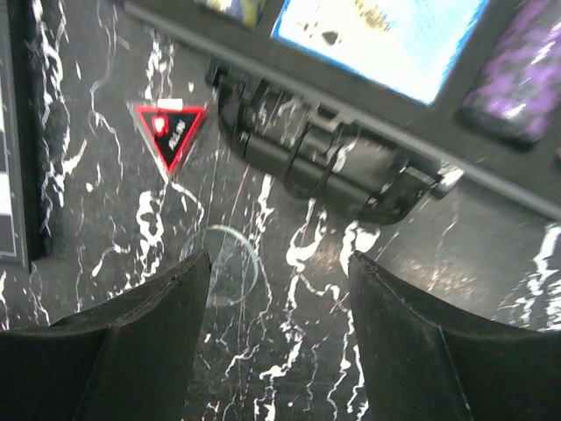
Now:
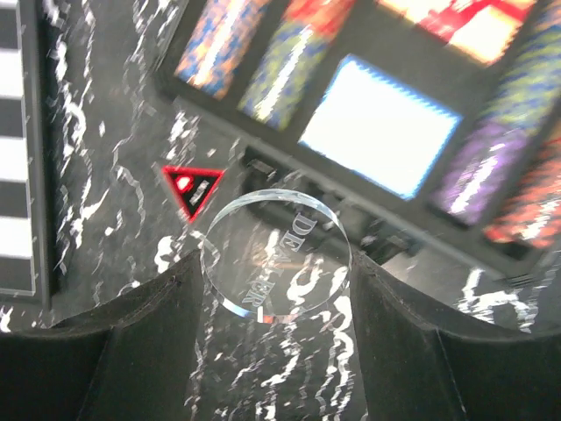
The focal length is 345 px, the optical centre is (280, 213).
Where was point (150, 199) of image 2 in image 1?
[128, 148]
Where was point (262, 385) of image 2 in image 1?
[260, 377]
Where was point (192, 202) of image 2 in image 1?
[171, 147]
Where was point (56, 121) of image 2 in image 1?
[36, 68]
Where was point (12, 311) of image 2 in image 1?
[5, 278]
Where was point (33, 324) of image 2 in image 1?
[24, 291]
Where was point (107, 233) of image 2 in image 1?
[88, 190]
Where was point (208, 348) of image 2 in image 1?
hidden
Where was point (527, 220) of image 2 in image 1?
out of view
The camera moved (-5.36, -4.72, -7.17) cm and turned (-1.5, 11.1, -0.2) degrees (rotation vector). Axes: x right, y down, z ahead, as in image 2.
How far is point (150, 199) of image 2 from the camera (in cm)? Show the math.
Match in image 1: (128, 148)
Lens distortion: small
Without the rotation = (128, 148) rotated by (1.5, -11.1, 0.2) degrees = (39, 130)
Shift in x = 39 - 150 = -111 px
Pixels from centre = 39 - 280 = -241 px
Depth = (focal length * move right - pixels from centre * move ahead) / shift = (345 * (-5.36) - (-241) * (-7.17)) / (-111) = (-1849.2 - 1727.97) / (-111) = -3577.17 / (-111) = 32.2 cm
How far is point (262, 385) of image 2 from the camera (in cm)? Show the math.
Match in image 1: (260, 377)
Lens distortion: small
Without the rotation = (260, 377) rotated by (1.5, -11.1, 0.2) degrees = (191, 371)
Shift in x = 191 - 262 = -71 px
Pixels from centre = 191 - 280 = -89 px
Depth = (focal length * move right - pixels from centre * move ahead) / shift = (345 * (-5.36) - (-89) * (-7.17)) / (-71) = (-1849.2 - 638.13) / (-71) = -2487.33 / (-71) = 35.0 cm
